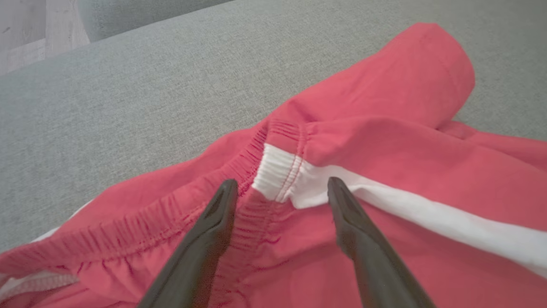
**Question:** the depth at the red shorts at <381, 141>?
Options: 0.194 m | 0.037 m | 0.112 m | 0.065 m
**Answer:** 0.112 m

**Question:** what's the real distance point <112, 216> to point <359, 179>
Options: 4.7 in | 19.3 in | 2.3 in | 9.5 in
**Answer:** 4.7 in

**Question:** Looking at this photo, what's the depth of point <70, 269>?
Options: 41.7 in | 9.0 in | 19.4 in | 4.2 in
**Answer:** 4.2 in

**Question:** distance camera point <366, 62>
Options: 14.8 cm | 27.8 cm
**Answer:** 14.8 cm

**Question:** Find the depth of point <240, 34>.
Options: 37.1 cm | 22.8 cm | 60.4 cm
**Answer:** 22.8 cm

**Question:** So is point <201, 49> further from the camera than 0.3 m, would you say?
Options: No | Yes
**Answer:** No

